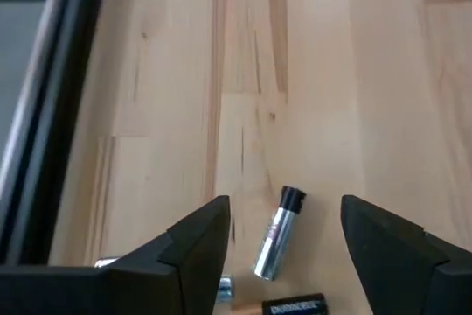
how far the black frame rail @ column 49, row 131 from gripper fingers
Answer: 144 mm.
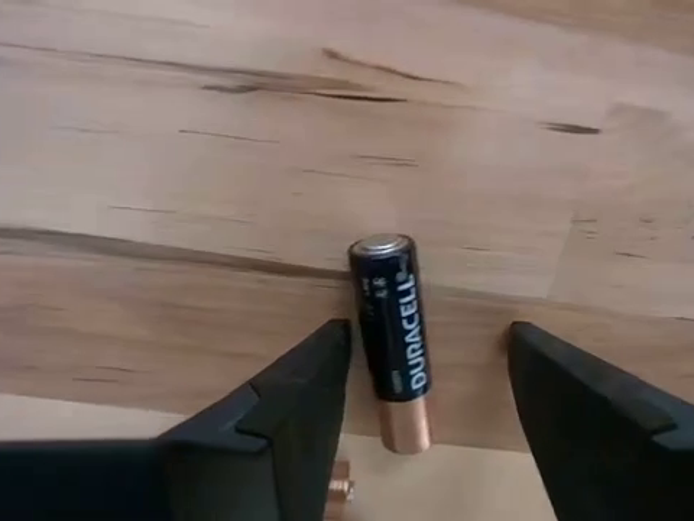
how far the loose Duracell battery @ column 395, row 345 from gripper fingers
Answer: 15 mm.
